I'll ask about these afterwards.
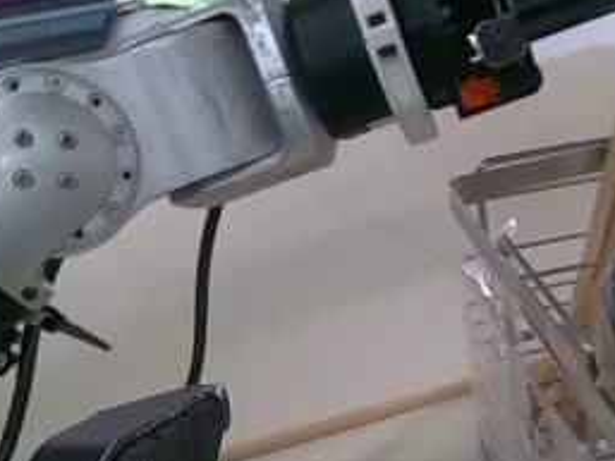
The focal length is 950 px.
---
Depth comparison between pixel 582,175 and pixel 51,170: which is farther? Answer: Looks like pixel 582,175.
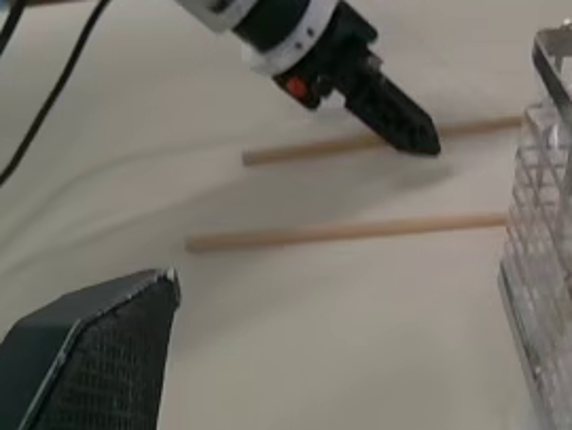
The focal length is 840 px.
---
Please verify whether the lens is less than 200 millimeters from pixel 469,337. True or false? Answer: False
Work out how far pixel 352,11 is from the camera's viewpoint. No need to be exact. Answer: Roughly 467 millimeters.
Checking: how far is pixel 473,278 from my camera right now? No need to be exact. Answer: Somewhere near 411 millimeters.
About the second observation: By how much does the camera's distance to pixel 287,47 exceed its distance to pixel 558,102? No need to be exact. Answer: That's about 155 millimeters.
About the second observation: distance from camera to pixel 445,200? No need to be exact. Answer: About 468 millimeters.
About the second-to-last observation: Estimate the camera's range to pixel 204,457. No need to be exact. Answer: About 93 millimeters from the camera.
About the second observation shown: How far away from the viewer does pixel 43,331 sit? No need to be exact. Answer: It's 75 millimeters away.
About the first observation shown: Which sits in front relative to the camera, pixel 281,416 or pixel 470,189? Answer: It looks like pixel 470,189 is nearer.
